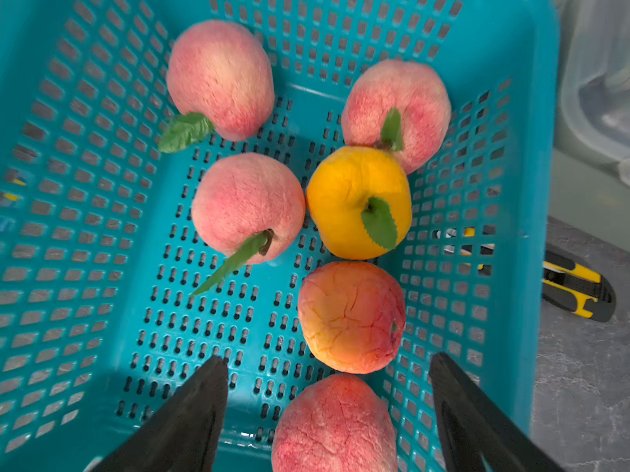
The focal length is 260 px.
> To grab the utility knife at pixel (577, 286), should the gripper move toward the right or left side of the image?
right
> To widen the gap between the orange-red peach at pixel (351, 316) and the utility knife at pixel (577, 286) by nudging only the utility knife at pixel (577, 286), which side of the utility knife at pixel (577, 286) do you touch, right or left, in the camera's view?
left
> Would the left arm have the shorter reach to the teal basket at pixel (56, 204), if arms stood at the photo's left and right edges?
yes
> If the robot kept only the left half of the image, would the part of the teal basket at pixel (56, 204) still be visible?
yes
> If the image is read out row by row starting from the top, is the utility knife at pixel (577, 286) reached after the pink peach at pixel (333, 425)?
no
